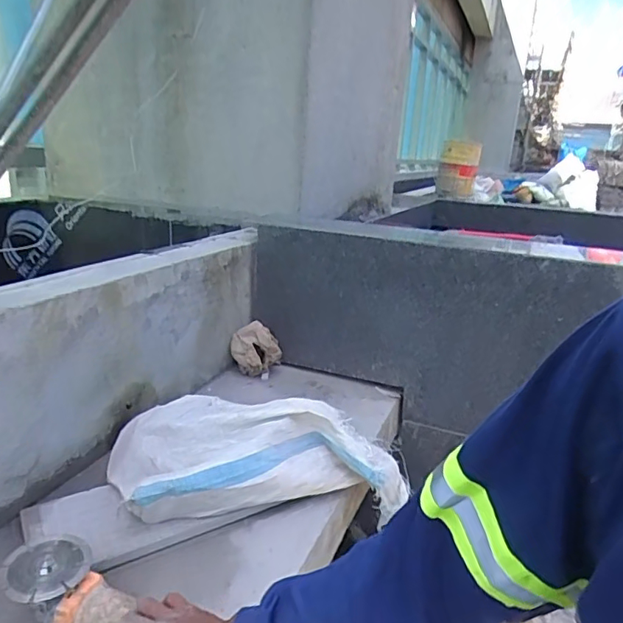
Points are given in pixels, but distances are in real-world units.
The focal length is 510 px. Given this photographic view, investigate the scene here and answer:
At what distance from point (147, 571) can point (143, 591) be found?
0.031m

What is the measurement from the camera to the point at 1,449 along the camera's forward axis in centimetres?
82.6

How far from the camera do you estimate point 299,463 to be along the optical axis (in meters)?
0.923

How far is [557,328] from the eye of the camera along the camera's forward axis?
1.217 metres

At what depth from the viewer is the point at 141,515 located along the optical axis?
832 mm

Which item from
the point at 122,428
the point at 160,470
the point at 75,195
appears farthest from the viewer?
the point at 75,195

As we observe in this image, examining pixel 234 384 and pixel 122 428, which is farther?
pixel 234 384

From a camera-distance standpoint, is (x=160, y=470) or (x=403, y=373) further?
(x=403, y=373)

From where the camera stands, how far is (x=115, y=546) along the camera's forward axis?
79.6 cm

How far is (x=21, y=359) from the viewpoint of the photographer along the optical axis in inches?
32.41

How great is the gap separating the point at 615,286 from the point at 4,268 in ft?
6.617

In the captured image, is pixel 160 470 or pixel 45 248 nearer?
pixel 160 470

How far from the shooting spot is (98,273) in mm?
1018

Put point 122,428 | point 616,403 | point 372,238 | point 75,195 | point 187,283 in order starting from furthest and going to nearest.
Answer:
point 75,195
point 372,238
point 187,283
point 122,428
point 616,403

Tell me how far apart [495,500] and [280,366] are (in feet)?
3.847

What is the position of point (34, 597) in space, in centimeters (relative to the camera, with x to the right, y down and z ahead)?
(-33.8, 34.9, 62.5)

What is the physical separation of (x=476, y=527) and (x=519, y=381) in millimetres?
981

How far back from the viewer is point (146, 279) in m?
1.079

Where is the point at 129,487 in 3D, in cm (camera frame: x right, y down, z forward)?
(-31.7, 30.8, 89.6)

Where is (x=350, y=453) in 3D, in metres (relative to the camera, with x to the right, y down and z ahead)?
(0.073, 0.269, 0.968)

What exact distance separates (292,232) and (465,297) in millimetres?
495

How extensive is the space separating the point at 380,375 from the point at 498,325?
13.22 inches

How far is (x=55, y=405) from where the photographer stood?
0.912m
